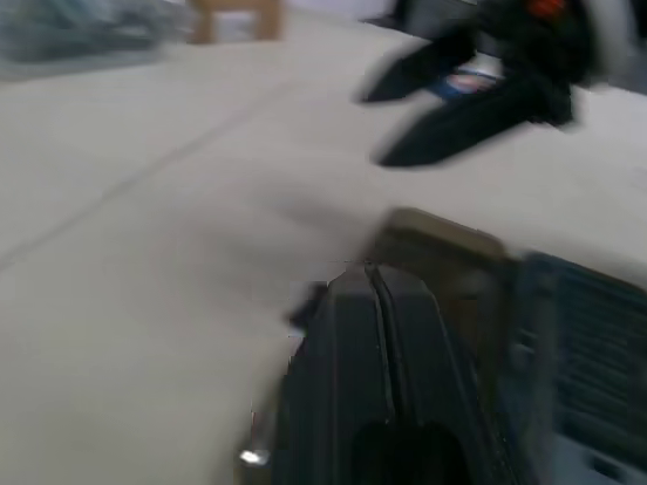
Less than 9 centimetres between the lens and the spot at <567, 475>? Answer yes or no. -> no
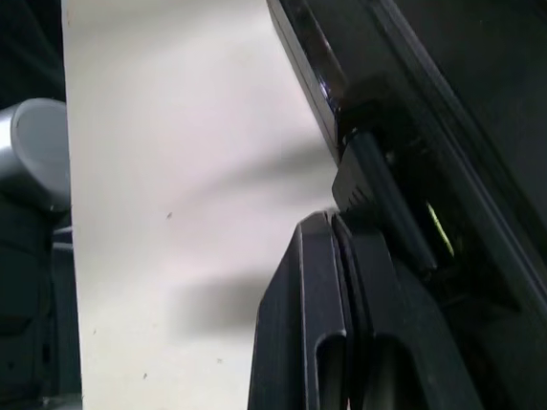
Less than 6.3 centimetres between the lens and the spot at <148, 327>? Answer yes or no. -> no
